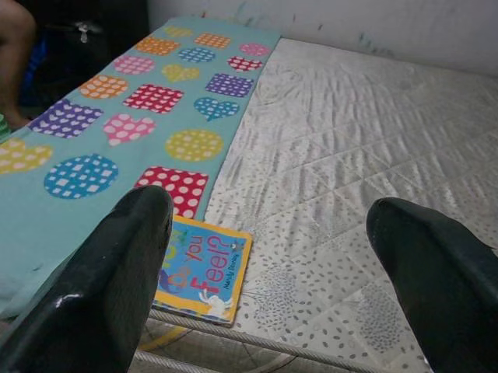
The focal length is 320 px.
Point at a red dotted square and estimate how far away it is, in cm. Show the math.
Position in the image: (185, 186)
Endpoints: (141, 176), (200, 197)
Span in pixels = sqrt((200 - 141)^2 + (197 - 176)^2) = 63 px
Physical span: about 13.2 cm
Depth = focal length * physical span / span in pixels = 320 * 13.2 / 63 = 67.0 cm
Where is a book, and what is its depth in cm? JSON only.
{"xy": [201, 275], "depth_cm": 49.4}
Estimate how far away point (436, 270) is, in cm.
6.9
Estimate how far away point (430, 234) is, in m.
0.07
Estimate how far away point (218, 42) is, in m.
1.24
